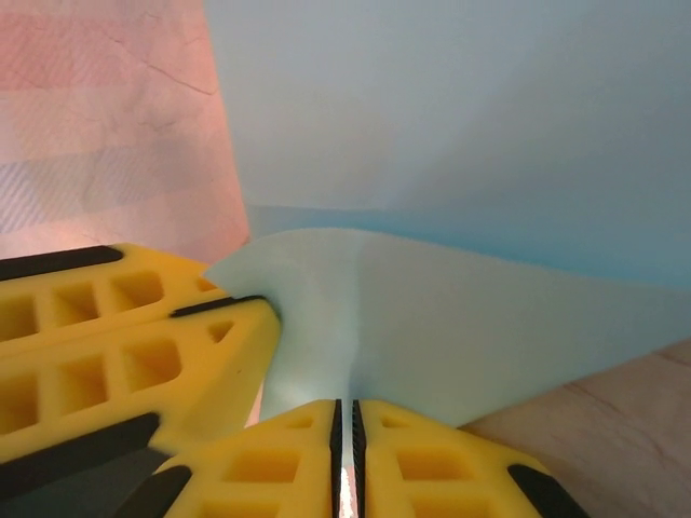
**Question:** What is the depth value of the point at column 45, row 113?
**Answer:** approximately 19.2 cm

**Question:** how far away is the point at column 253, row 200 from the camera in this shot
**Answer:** approximately 10.2 cm

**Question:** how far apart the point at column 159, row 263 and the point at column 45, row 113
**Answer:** approximately 14.6 cm

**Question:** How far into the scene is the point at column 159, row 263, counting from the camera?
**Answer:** approximately 10.0 cm

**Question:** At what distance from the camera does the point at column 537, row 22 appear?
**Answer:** approximately 5.0 cm

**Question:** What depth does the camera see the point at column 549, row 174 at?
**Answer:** approximately 5.5 cm

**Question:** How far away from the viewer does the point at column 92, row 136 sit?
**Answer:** approximately 16.1 cm

